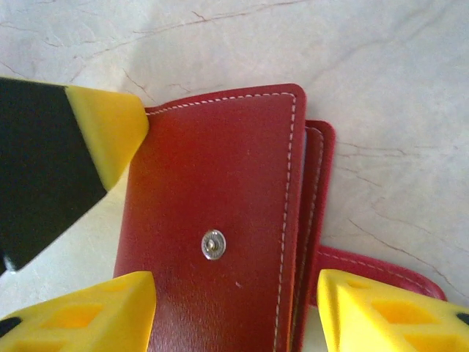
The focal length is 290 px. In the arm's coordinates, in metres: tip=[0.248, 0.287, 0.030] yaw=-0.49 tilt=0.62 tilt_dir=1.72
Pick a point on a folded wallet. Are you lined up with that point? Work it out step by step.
Folded wallet: at (220, 183)
Going straight down, the gripper lands at: (235, 285)
Offset right in the image ≈ -0.005 m
Offset up in the image ≈ 0.033 m
Image right, in the arm's axes = (cos(yaw), sin(yaw)) = (cos(-0.49), sin(-0.49)) = (0.882, -0.471)
Image up, in the arm's axes = (-sin(yaw), cos(yaw)) = (0.471, 0.882)
Move = offset right · image right + offset up · image up = -0.005 · (0.882, -0.471) + 0.033 · (0.471, 0.882) = (0.011, 0.031) m
Target = tip + move = (0.248, 0.287) + (0.011, 0.031) = (0.259, 0.318) m
Length of the move = √(0.011² + 0.031²) = 0.033 m
Lined up (within 0.02 m)? 0.033 ≥ 0.02, so no
